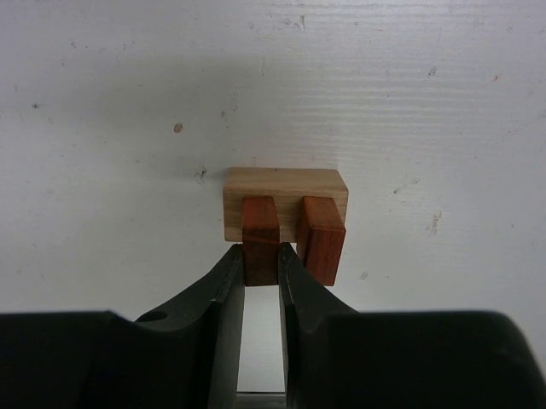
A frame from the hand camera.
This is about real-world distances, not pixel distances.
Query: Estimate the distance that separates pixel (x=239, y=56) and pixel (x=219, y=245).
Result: Roughly 10.7cm in a straight line.
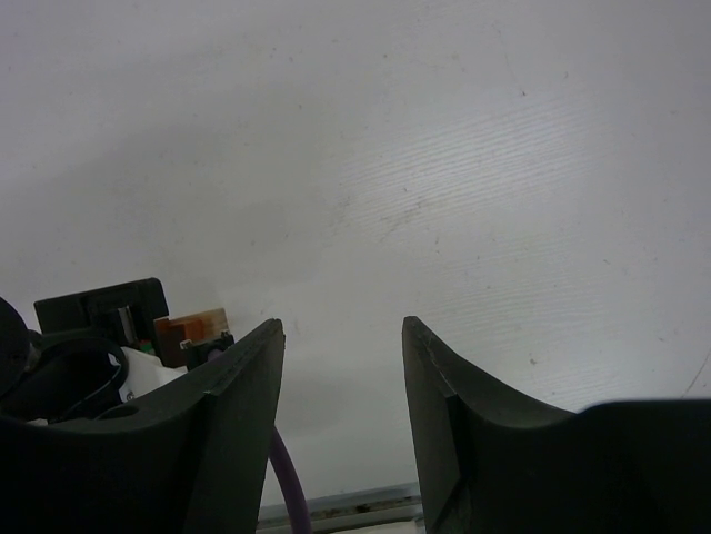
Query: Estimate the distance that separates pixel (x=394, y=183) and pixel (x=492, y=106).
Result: Roughly 10.5cm in a straight line.
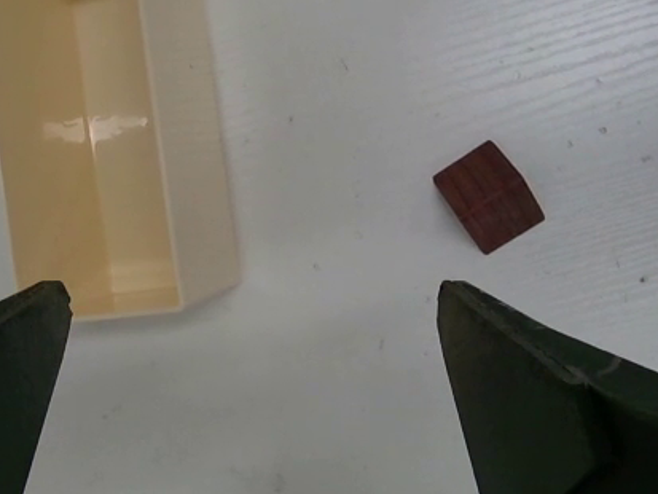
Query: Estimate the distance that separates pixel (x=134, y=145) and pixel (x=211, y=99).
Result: Roughly 4.9cm in a straight line.
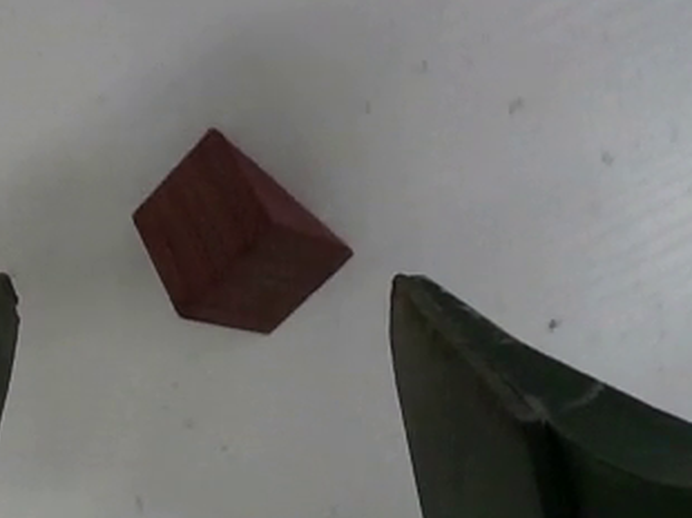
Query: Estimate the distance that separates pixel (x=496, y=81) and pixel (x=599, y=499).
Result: Roughly 12.0cm in a straight line.
